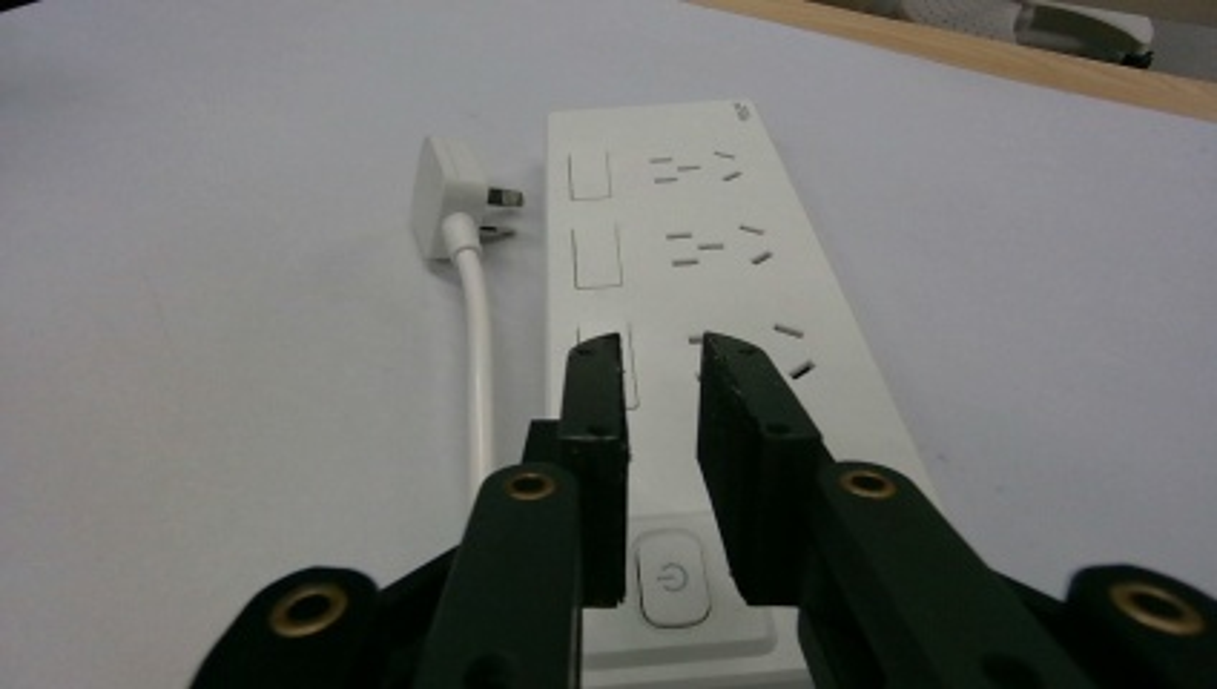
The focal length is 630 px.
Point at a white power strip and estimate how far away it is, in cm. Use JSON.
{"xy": [687, 254], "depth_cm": 18.8}
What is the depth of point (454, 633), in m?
0.05
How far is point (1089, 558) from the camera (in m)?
0.15
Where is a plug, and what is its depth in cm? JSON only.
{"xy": [454, 193], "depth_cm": 20.4}
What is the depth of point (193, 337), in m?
0.21
